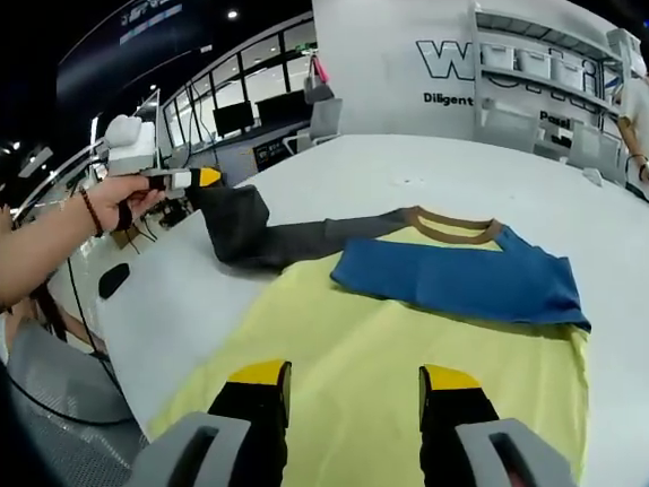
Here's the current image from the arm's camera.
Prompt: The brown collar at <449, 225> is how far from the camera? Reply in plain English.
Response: Looks like 12.2 in.

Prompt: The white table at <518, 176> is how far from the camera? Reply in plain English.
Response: Looks like 17.6 in.

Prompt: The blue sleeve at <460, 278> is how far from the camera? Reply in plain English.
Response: Looks like 8.6 in.

